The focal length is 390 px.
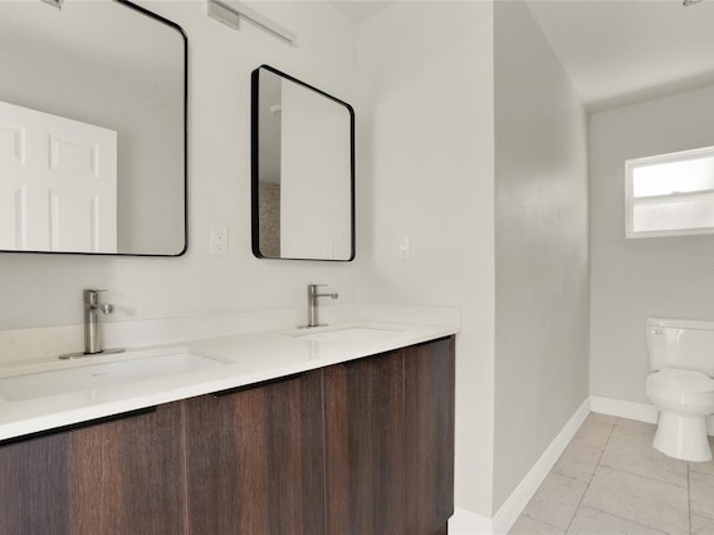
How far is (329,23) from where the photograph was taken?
2.04m

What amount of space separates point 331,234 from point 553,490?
1829 mm

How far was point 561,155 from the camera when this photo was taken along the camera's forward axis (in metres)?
2.60

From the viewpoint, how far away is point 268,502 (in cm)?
100

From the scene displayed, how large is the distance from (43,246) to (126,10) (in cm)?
82

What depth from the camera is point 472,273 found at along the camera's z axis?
1.74 meters

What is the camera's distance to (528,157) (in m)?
2.06

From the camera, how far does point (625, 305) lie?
324 cm

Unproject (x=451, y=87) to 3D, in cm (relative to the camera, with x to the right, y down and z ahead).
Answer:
(44, -83, 181)

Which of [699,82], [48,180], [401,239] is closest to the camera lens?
[48,180]

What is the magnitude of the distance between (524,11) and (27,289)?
243 centimetres

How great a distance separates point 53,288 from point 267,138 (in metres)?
0.96

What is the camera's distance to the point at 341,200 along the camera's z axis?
2.08 meters

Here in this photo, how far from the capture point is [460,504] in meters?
1.77

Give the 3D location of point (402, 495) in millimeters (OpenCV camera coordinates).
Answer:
(173, 861, 1480)

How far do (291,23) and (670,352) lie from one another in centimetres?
328

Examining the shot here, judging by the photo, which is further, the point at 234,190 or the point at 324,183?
the point at 324,183

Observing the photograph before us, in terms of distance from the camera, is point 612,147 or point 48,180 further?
point 612,147

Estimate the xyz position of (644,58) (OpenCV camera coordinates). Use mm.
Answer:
(1850, -1347, 2542)

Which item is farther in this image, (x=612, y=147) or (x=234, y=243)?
(x=612, y=147)

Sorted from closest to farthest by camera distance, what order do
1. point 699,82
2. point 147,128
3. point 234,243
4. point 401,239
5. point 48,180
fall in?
1. point 48,180
2. point 147,128
3. point 234,243
4. point 401,239
5. point 699,82

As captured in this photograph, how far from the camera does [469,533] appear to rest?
5.65ft

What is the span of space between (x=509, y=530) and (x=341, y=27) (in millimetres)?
2640
